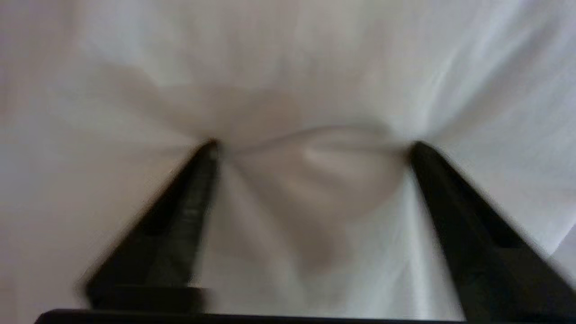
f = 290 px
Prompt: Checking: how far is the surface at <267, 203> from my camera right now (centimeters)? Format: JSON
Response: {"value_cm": 13.6}

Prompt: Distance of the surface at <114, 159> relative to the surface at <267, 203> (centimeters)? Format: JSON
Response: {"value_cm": 8.2}

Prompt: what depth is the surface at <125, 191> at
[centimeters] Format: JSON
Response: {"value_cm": 15.3}

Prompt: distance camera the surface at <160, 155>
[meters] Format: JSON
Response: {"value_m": 0.152}

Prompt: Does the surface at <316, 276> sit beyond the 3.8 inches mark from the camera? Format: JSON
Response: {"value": true}

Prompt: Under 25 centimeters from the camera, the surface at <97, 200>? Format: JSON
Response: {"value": true}

